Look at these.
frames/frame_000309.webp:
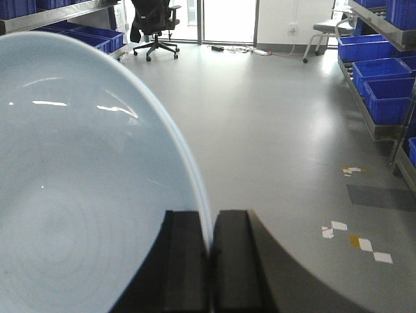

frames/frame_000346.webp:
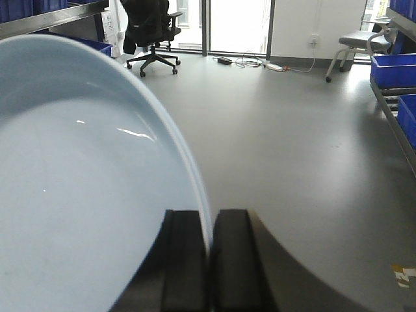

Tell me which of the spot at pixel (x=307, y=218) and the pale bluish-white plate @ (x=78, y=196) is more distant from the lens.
spot at pixel (x=307, y=218)
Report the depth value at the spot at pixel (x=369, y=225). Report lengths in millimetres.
1534
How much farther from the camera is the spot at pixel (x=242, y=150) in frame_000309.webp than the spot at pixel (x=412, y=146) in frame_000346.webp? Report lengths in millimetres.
425
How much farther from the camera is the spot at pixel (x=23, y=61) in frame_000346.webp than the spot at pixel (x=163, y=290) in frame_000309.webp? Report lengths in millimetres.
81
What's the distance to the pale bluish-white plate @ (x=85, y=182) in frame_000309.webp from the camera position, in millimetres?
156
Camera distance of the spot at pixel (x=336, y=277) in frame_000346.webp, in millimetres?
1284
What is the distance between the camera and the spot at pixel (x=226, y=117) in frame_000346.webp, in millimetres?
2629
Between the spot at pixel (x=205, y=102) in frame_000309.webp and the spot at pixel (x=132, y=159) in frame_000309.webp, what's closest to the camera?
spot at pixel (x=132, y=159) in frame_000309.webp
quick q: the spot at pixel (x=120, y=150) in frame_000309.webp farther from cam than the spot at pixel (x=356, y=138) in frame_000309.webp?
No.
